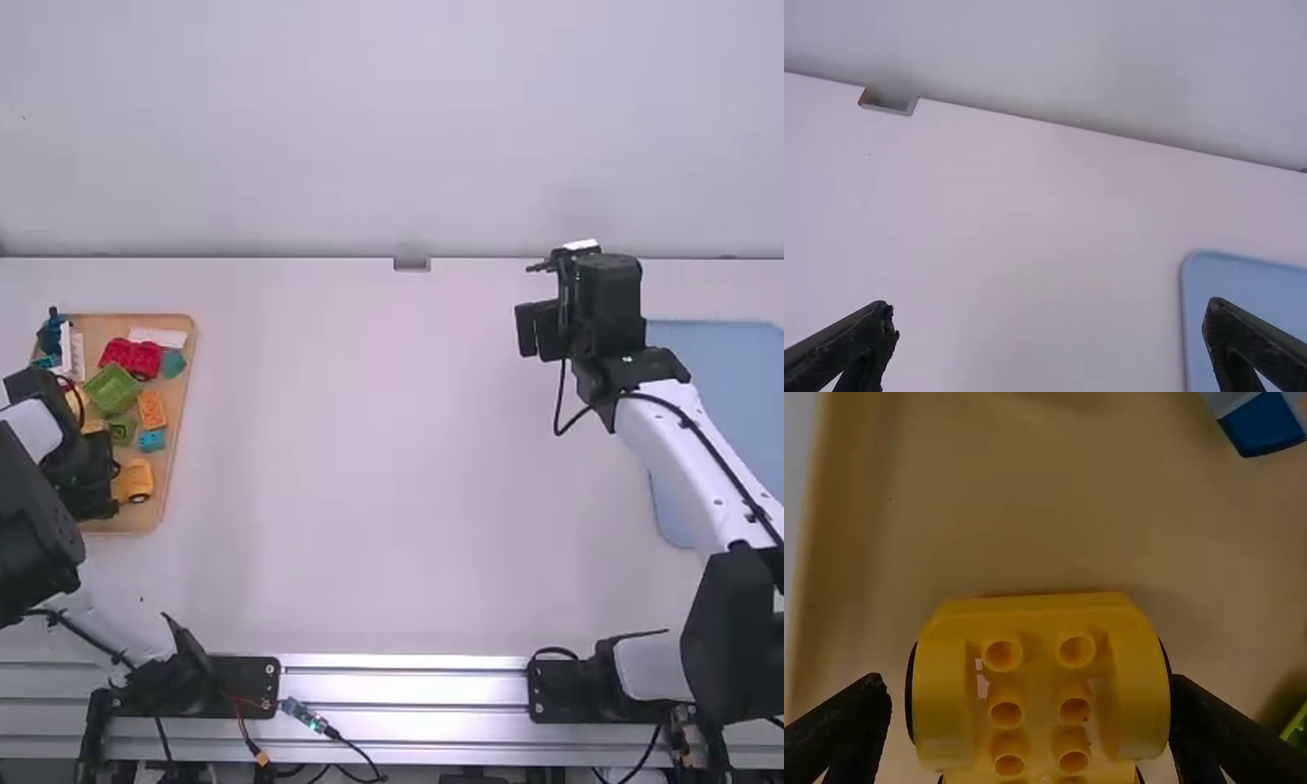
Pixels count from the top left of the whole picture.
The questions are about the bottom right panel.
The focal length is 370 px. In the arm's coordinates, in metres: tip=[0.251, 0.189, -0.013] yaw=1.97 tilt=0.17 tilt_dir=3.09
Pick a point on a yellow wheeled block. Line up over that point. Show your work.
Yellow wheeled block: pixel (1038, 684)
Going straight down, the gripper lands at: (1024, 694)
Gap right in the image ≈ 0.004 m
Gap up in the image ≈ 0.006 m
Image right, in the arm's axes = (cos(yaw), sin(yaw)) = (cos(1.97), sin(1.97)) = (-0.389, 0.921)
Image up, in the arm's axes = (-sin(yaw), cos(yaw)) = (-0.921, -0.389)
Move = gap right * image right + gap up * image up = 0.004 * (-0.389, 0.921) + 0.006 * (-0.921, -0.389) = (-0.007, 0.001) m
Target = tip + move = (0.251, 0.189) + (-0.007, 0.001) = (0.244, 0.190) m
Length of the move = sqrt((-0.007)^2 + 0.001^2) = 0.007 m
Already lined up (within 0.02 m)? 0.007 < 0.02, so yes
